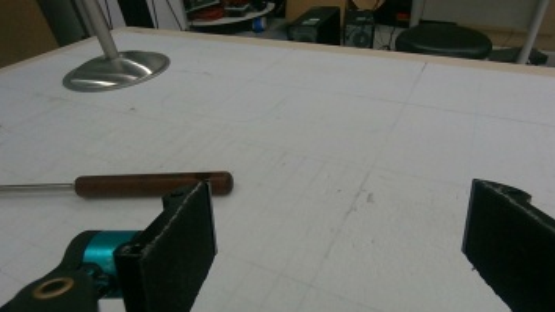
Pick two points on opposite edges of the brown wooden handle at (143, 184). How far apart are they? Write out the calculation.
True size ~ 12.5 cm
Endpoints: (74, 186), (232, 183)
Apparent size = sqrt((232 - 74)**2 + (186 - 183)**2) = 158 px
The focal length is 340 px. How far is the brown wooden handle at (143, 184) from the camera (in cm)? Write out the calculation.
Distance from the camera = focal length * true size / apparent size = 340 * 12.5 / 158 = 26.9 cm
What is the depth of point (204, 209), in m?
0.09
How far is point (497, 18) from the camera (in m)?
1.70
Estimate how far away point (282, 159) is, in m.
0.30
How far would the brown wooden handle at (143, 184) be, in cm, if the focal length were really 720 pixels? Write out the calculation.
Distance from the camera = focal length * true size / apparent size = 720 * 12.5 / 158 = 57.0 cm
